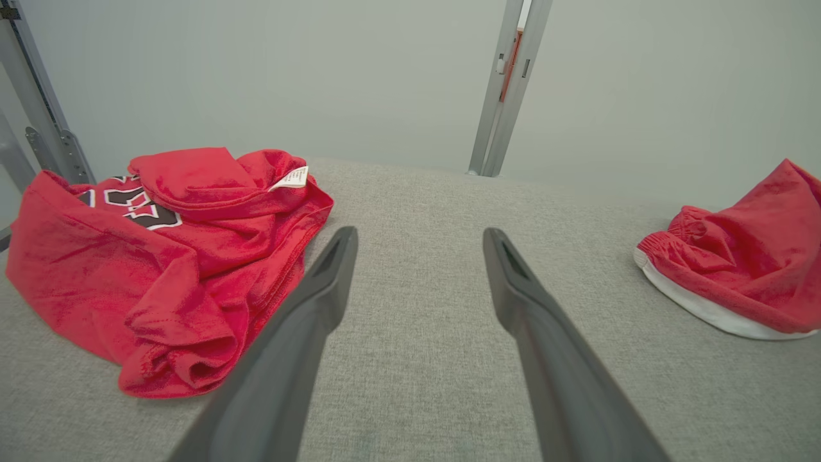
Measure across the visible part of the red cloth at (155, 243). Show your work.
Real size ≈ 17.0 cm
Edge pixels: (78, 345), (227, 151)
Apparent size = √((227 - 78)² + (345 - 151)²) = 245 px
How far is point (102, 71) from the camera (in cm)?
65.2
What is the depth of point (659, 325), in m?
0.242
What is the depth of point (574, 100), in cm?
67.0
